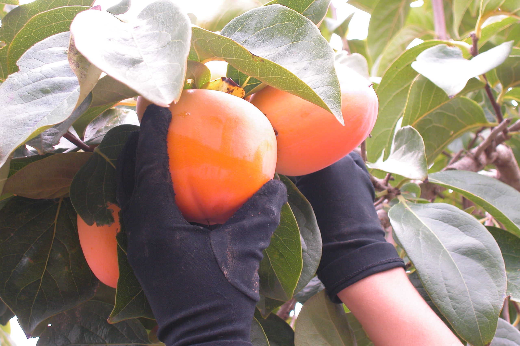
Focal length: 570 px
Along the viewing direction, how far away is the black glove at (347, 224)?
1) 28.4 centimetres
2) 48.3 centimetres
2) 48.3 centimetres
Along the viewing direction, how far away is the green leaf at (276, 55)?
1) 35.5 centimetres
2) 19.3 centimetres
1) 35.5 centimetres
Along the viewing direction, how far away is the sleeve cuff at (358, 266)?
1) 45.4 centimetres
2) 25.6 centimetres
1) 45.4 centimetres
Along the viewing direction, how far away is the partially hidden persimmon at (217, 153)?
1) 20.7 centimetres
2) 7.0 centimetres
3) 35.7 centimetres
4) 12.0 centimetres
3) 35.7 centimetres
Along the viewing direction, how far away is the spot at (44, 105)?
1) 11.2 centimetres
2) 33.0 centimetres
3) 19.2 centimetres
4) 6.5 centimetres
2) 33.0 centimetres
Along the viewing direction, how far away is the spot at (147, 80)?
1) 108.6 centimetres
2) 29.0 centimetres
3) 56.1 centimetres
2) 29.0 centimetres
